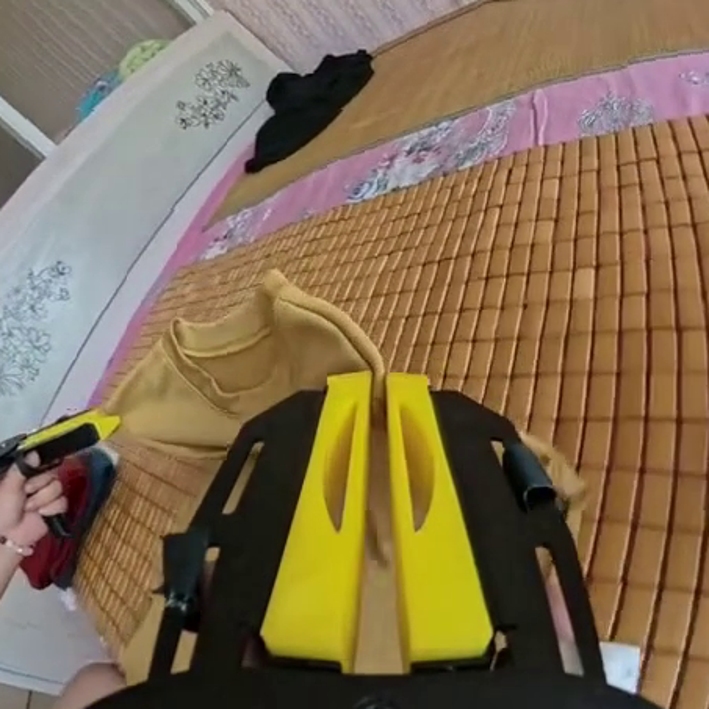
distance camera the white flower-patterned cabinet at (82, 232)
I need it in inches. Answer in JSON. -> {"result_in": 42.0}
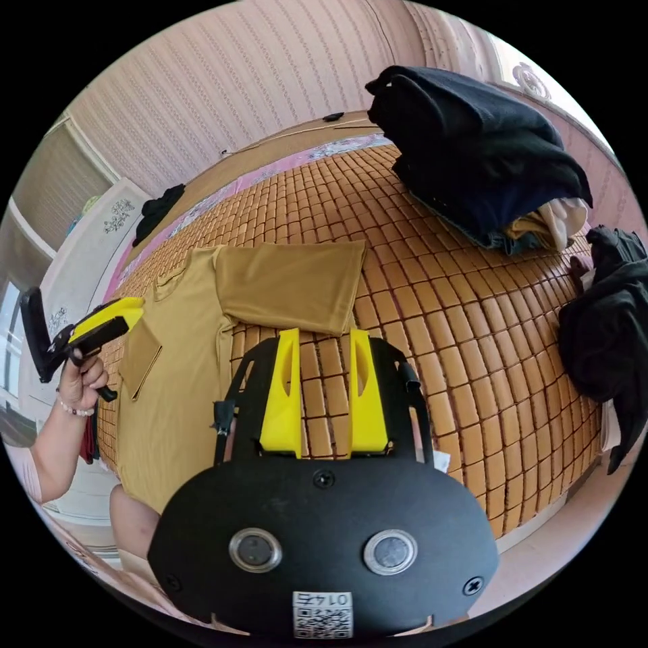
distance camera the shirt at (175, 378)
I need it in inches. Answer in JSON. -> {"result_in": 9.3}
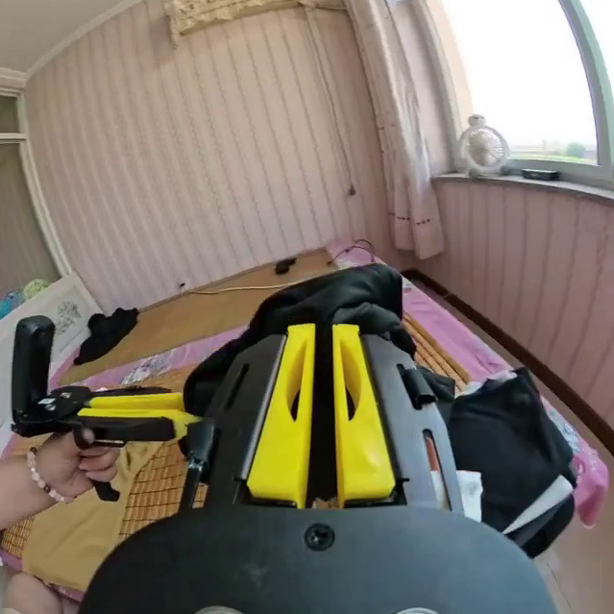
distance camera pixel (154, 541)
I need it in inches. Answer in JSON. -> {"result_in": 1.5}
